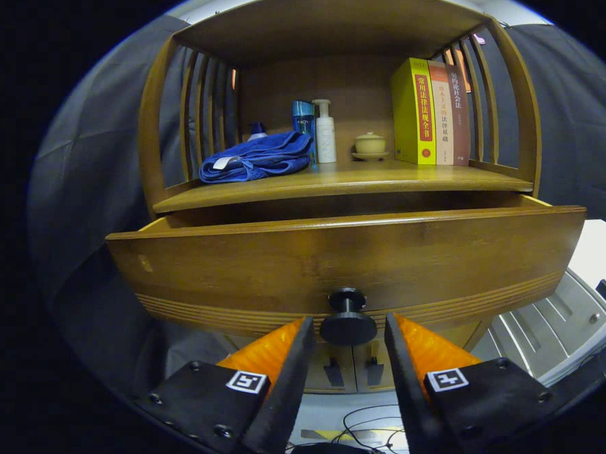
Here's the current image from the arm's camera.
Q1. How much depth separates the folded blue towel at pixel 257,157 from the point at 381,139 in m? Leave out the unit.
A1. 0.126

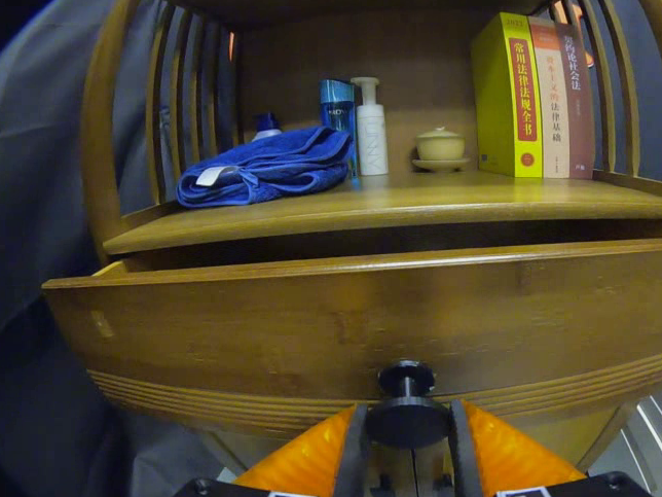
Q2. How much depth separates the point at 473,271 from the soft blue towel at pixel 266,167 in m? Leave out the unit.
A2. 0.220

